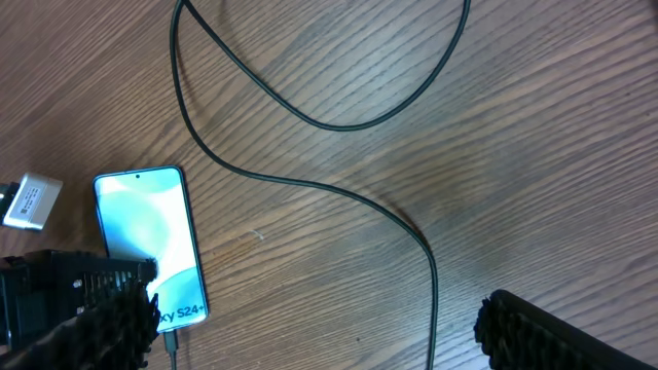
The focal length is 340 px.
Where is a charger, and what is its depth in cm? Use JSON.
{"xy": [28, 198], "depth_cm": 25.1}
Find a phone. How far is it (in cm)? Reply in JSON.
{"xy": [142, 205], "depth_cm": 33.0}
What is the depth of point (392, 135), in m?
0.277
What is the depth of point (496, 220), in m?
0.270
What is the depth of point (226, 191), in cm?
31.9
